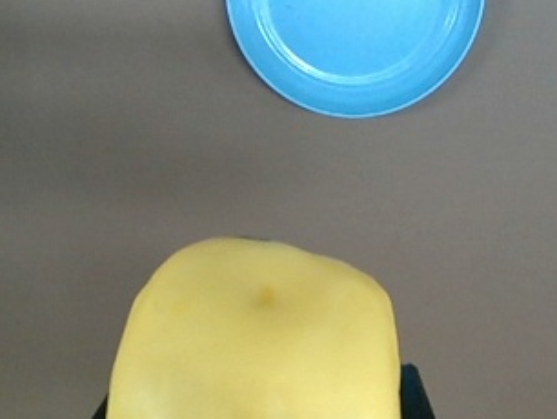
### Depth estimate for the point at (272, 161), please. Reply in plain English.
It's about 59.7 cm away.

### Please compute the straight-line distance between the point at (272, 161) and the point at (182, 188). Reply in plain English.
~8.1 cm

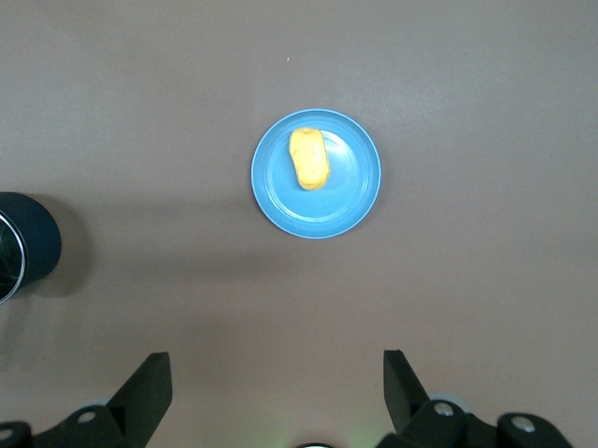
### Depth estimate for the point at (284, 94), please. Reply in plain English.
It's about 55.1 cm away.

### Please compute the straight-line distance between the point at (400, 46) and the point at (444, 265). Reply in plain English.
~35.0 cm

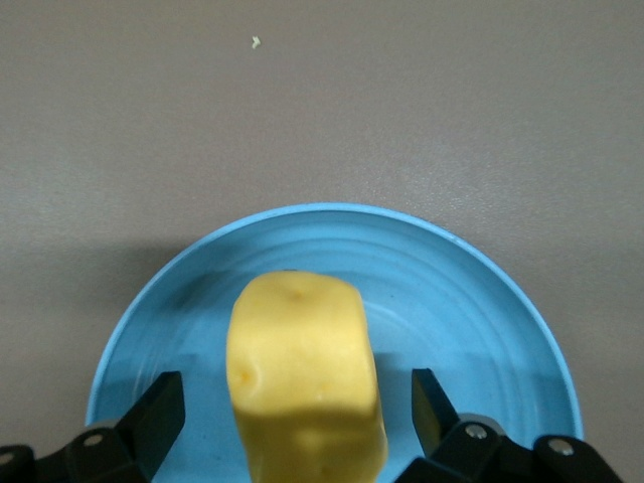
### Depth estimate for the point at (120, 155), please. Reply in plain English.
It's about 18.1 cm away.

### Please compute the straight-line distance between the point at (445, 101) and the point at (579, 119). Reply in plain English.
~6.1 cm

